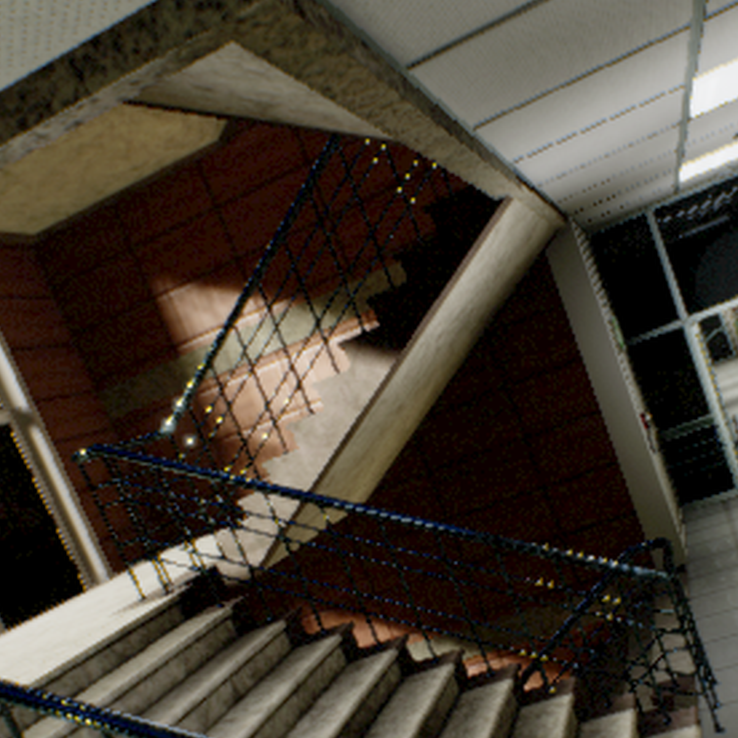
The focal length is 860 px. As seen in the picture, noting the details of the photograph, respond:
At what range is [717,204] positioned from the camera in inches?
355

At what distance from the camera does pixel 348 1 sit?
2.32 meters

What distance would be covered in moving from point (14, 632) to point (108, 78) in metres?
5.66

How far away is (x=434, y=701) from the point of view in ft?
13.5

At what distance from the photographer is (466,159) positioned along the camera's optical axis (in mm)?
3921

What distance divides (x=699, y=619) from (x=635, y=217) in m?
4.78

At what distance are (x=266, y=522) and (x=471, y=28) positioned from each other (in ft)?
12.4

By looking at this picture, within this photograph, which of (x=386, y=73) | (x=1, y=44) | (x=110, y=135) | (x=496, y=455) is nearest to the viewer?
(x=1, y=44)

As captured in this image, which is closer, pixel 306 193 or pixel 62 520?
pixel 306 193

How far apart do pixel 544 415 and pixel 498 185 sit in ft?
11.4

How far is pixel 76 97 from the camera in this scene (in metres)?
2.13

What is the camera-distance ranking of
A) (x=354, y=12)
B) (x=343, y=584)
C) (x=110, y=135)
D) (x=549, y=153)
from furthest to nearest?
(x=343, y=584), (x=110, y=135), (x=549, y=153), (x=354, y=12)

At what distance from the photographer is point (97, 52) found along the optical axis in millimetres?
2104

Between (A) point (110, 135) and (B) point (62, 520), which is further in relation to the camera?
(B) point (62, 520)

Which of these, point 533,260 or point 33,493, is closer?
point 533,260

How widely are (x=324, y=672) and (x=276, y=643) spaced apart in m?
0.38

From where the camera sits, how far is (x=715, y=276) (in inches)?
357

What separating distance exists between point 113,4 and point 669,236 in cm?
815

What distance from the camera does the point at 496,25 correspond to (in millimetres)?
2828

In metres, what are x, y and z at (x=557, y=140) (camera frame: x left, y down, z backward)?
(-1.01, -1.14, -4.63)

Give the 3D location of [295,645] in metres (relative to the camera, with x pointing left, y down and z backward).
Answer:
(0.42, 1.64, -4.90)

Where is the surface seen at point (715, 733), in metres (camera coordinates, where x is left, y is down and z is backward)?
(-1.92, 2.02, -4.28)

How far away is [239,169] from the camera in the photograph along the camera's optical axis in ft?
28.1
